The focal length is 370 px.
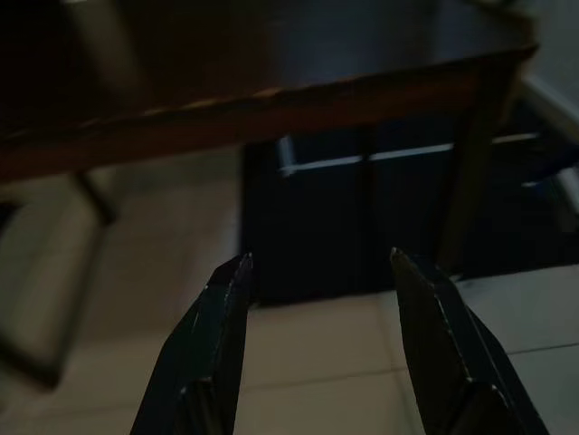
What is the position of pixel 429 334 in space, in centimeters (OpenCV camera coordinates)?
(3.1, 2.6, 8.3)

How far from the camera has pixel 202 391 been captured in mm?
65

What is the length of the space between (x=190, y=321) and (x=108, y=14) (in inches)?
37.54

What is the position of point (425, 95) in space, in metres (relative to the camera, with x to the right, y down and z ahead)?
(0.160, -0.146, 0.438)

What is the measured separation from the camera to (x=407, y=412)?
76.1 cm

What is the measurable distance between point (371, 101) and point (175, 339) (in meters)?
0.41

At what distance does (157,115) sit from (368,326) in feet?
2.32

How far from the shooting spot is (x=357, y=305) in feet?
3.09

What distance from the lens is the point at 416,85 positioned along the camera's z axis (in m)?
0.43

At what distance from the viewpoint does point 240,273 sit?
93 mm

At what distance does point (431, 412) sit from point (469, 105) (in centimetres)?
46.2

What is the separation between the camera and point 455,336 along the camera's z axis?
7.2cm

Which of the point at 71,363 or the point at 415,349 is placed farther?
the point at 71,363

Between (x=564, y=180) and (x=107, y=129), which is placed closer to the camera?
(x=107, y=129)

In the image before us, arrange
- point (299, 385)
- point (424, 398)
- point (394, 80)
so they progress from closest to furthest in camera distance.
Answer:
1. point (424, 398)
2. point (394, 80)
3. point (299, 385)

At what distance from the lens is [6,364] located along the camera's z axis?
0.77m

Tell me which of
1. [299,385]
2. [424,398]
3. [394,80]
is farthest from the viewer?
[299,385]

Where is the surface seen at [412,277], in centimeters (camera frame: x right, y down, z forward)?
(3.1, 1.6, 9.4)

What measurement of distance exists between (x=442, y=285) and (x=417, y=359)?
19 mm

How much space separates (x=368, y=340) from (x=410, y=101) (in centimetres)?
61.9

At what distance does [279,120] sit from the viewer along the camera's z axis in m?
0.44

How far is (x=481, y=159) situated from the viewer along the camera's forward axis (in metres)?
0.52
